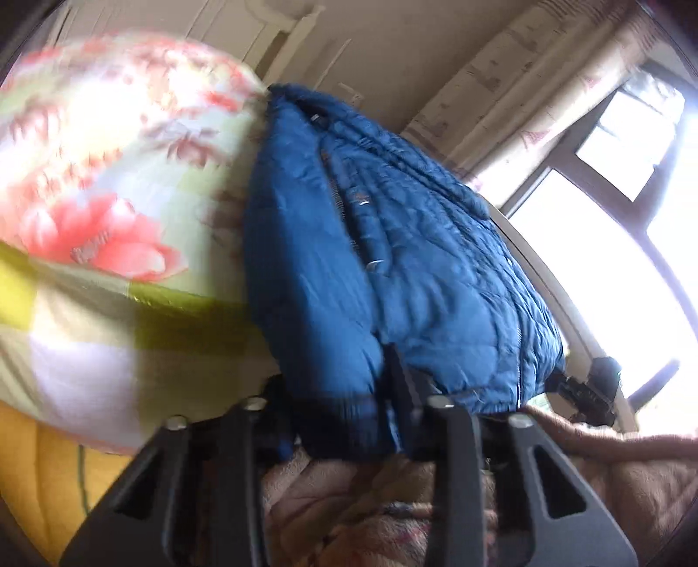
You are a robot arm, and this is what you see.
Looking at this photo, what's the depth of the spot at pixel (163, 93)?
15.5 cm

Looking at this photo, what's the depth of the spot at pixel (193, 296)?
9.0 cm

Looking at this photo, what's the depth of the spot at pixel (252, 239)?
11.8 cm

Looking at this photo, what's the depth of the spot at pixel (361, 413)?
8.3 cm

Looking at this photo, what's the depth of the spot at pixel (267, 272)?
10.7 cm

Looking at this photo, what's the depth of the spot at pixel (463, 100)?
89.9 cm

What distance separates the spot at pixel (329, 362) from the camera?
8.8 cm

